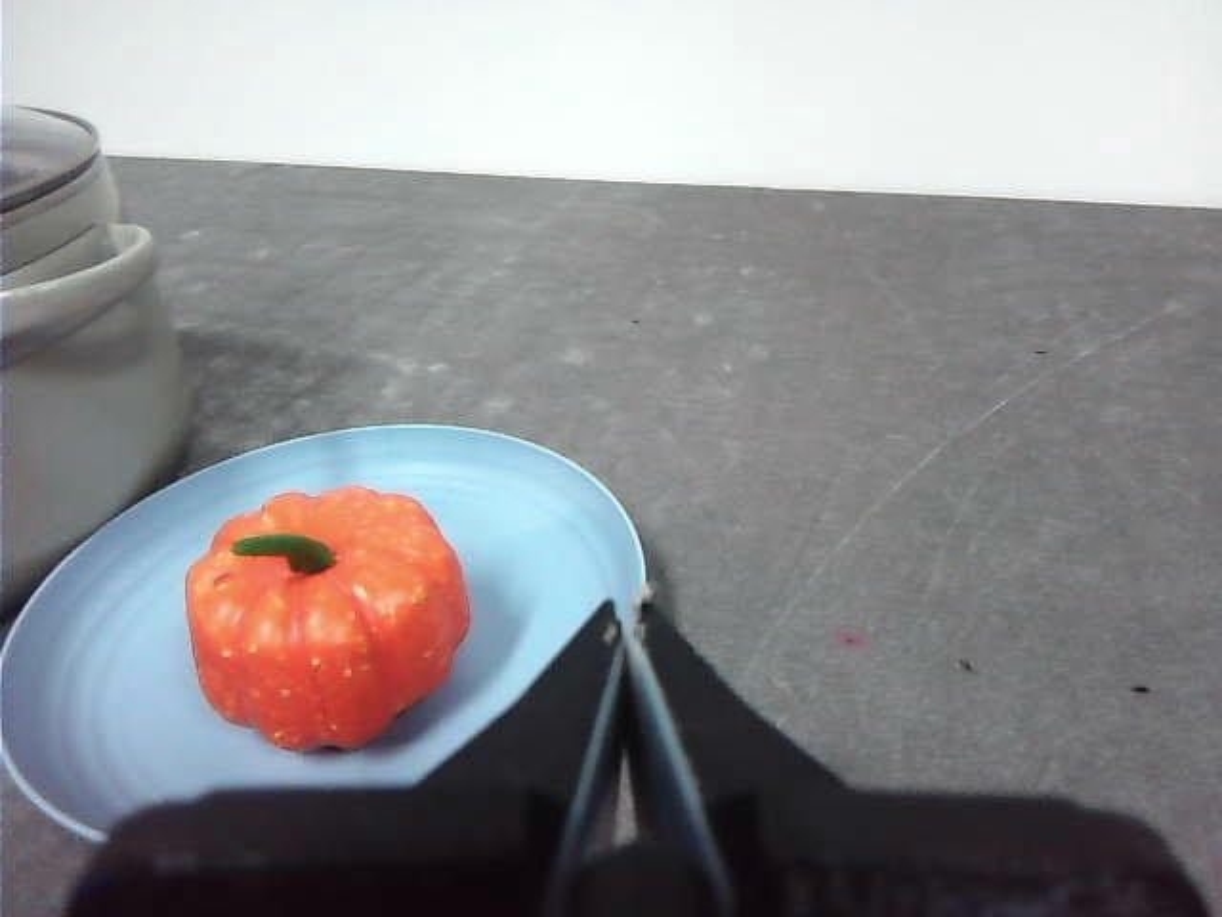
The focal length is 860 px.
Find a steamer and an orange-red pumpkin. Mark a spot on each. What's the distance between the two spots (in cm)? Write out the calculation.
Steamer: pixel (69, 383), depth ~ 28.2 cm
Orange-red pumpkin: pixel (327, 616), depth ~ 23.2 cm
Difference across the image ~ 12.1 cm
Depth difference = 28.2 - 23.2 = 5.0 cm
Total distance = sqrt(difference across the image**2 + depth difference**2) = sqrt(12.1**2 + 5.0**2) = 13.1 cm
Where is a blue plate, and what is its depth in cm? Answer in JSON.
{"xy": [516, 505], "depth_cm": 34.7}
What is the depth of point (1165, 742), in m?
0.26
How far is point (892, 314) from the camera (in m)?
0.51
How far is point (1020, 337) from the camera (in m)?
0.48
